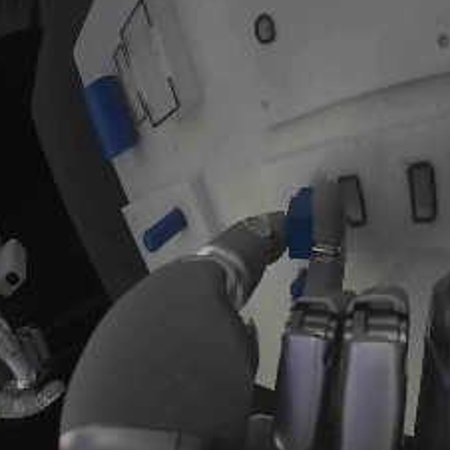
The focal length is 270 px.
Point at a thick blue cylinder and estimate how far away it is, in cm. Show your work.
Pixel: (116, 132)
Edges: (95, 80), (124, 150)
Size in the image = sqrt((124 - 95)^2 + (150 - 80)^2) = 76 px
Physical size ≈ 6.0 cm
Distance = focal length * physical size / size in the image = 270 * 6.0 / 76 = 21.3 cm
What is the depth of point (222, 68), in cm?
15.2
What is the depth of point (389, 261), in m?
0.147
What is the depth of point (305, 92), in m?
0.123
